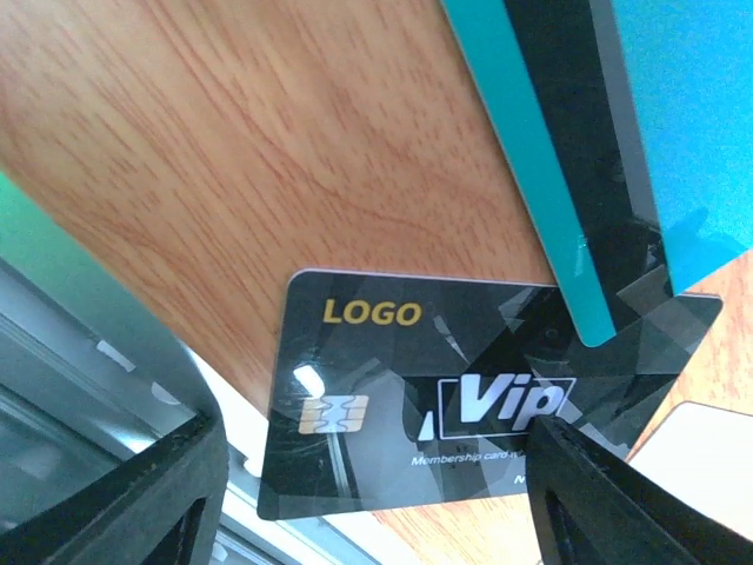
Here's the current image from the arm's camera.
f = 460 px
For someone standing across from the camera and looking straight back at it, is the grey VIP card seen at (414, 381) to the right or left of the teal credit card seen at (618, 100)?
=> right
In Hebrew reading order, which of the teal credit card seen at (618, 100) or the grey VIP card seen at (414, 381) would be read first?
=> the teal credit card
